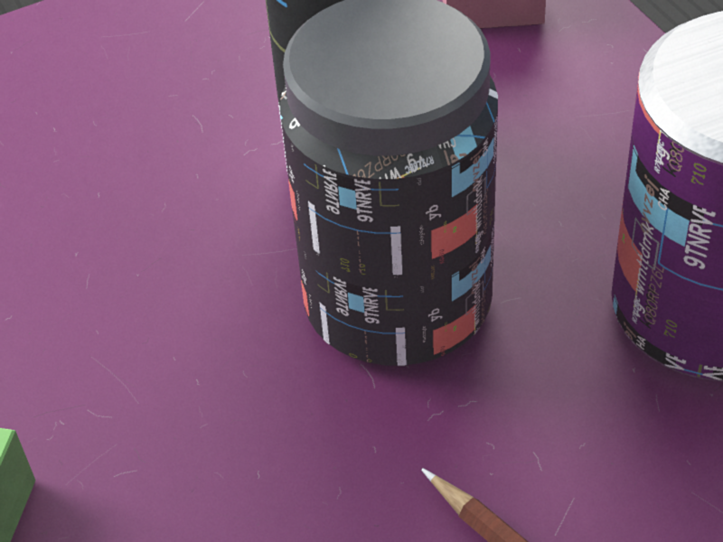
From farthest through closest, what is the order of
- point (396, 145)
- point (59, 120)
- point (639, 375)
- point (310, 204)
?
point (59, 120), point (639, 375), point (310, 204), point (396, 145)

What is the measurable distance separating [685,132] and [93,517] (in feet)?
0.747

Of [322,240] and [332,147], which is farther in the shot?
[322,240]

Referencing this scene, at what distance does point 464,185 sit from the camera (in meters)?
0.441

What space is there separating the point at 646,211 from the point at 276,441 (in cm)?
14.7

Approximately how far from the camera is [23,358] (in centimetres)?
51.4

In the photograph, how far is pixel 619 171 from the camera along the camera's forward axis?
56.2 centimetres

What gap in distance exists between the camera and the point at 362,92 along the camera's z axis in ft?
1.386

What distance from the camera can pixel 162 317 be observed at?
1.717 ft

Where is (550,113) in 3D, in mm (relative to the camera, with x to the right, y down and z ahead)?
(79, -66, 586)

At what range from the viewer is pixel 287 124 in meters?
0.442

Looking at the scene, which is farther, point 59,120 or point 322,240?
point 59,120

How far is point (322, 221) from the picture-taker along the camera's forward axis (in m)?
0.452

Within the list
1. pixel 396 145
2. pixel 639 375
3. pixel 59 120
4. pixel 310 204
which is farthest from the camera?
pixel 59 120

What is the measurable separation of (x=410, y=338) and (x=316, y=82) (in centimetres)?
10.4

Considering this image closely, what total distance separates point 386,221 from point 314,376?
0.085 metres

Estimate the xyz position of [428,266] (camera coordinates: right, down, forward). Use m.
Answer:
(0.022, -0.001, 0.459)

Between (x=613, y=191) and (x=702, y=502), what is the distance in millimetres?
143

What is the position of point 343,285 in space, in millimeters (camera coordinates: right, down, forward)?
(-6, 5, 470)

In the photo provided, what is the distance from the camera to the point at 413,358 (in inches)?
19.41

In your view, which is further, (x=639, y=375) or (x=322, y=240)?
(x=639, y=375)

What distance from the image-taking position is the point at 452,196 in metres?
0.440

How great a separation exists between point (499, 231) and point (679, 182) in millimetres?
123
